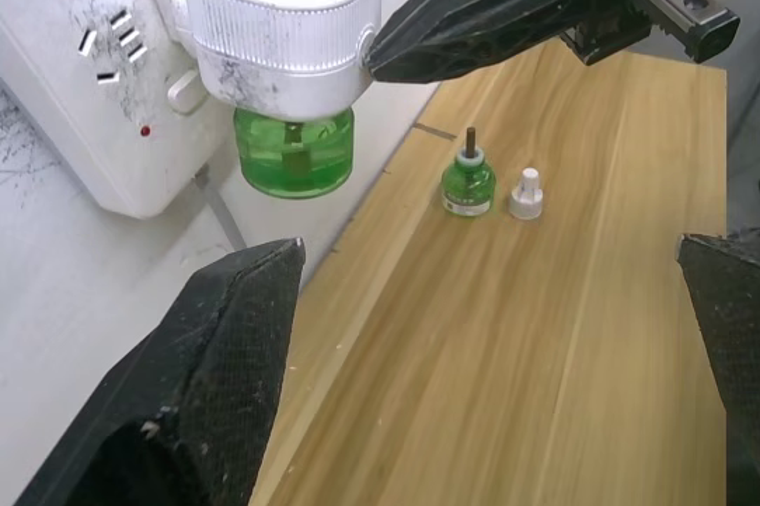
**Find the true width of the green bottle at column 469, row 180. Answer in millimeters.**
40 millimeters

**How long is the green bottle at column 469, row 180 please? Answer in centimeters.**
7.0 centimeters

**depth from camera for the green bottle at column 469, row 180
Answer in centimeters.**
43.7 centimeters

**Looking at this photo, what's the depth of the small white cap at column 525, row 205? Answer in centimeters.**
44.3 centimeters

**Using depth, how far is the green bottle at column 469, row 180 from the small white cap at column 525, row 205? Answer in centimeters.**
4.9 centimeters

